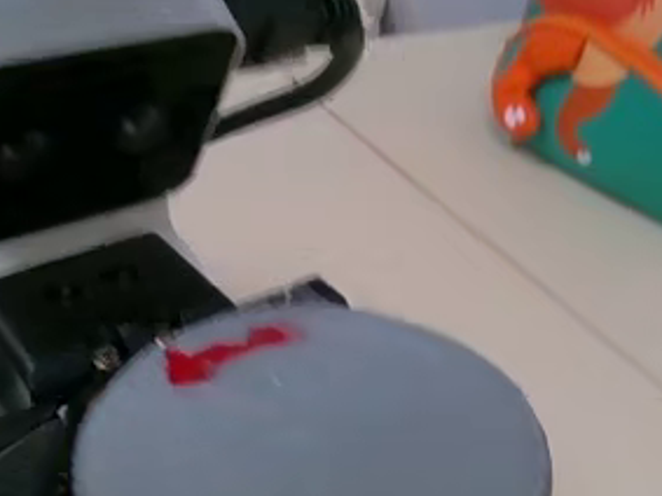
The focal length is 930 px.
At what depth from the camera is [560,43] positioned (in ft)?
1.808

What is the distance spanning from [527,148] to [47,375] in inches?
19.10

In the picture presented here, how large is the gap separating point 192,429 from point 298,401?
0.037 ft

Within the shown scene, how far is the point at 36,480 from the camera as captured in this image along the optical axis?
0.283ft

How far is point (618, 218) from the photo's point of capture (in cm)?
52.4

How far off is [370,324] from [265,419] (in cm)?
2.0

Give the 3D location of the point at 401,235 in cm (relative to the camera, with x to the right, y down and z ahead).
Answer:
(3.8, -0.6, 50.5)

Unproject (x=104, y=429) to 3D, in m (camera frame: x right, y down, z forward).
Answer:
(-0.023, 0.019, 0.094)

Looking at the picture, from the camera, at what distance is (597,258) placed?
48.9 centimetres

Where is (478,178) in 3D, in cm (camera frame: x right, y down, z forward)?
(8.9, -4.0, 56.6)

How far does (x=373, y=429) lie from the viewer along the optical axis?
92 mm

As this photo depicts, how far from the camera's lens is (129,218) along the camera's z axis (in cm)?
15.5

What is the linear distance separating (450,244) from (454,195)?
0.058m

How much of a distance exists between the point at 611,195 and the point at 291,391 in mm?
470

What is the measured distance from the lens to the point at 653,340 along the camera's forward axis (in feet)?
1.400

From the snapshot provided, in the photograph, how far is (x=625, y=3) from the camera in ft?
1.711

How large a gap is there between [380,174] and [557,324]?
0.171 m

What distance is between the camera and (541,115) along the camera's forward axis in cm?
56.0
